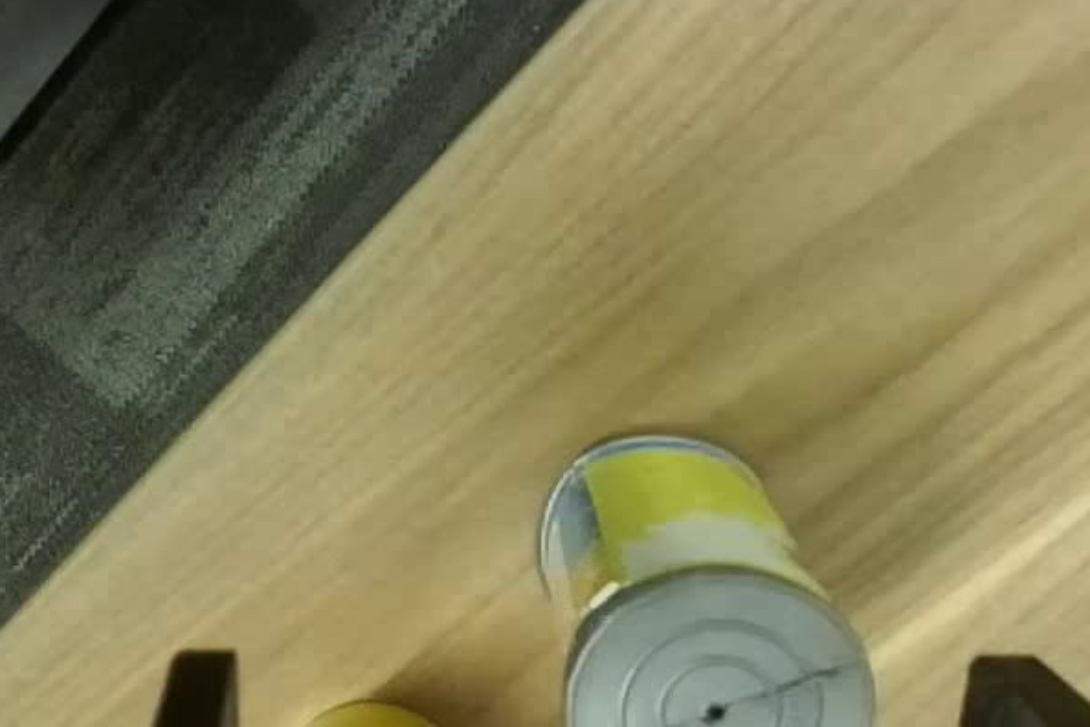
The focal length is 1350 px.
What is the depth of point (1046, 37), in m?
0.220
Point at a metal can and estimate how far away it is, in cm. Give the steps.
Pixel: (714, 674)
Endpoints: (569, 655), (837, 612)
Size in the image = √((837 - 569)² + (655 - 612)²) = 271 px
Actual size ≈ 3.9 cm
Distance from the camera = focal length × actual size / size in the image = 1350 × 3.9 / 271 = 19.4 cm
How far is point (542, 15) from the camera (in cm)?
122.3
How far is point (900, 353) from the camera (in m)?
0.241
